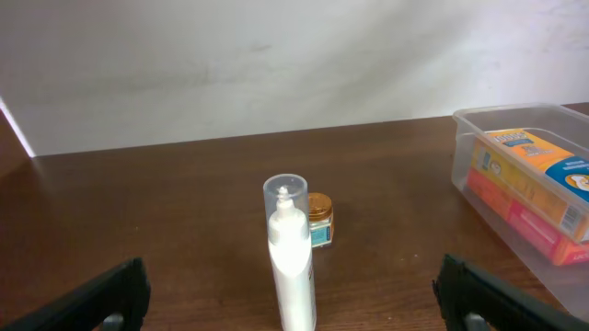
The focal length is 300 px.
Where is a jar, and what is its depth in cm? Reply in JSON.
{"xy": [320, 219], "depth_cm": 31.2}
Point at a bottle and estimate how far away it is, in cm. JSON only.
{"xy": [292, 257], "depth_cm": 19.5}
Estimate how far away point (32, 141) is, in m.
0.623
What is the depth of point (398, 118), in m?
0.632
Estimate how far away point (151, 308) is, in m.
0.286
